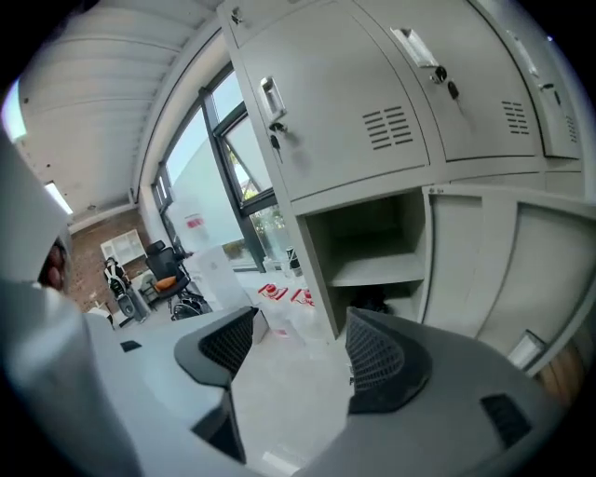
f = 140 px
does the camera sit more than 300 millimetres from the spot at column 385, row 119
=> no
what is distance of the shelf at column 378, row 270 to the camera
Measure in mm. A rough figure will do.
=> ~340 millimetres
Check the photo: how much farther is the spot at column 220, row 191 than the spot at column 316, row 134 in mm? A rough figure will do.
=> ~1153 millimetres
Does the camera see the spot at column 188, row 139 from a shorter distance than the spot at column 264, row 194?
=> no
What's the distance from my viewpoint to the spot at column 183, row 224 in mm? A rough figure will do.
=> ~934 millimetres
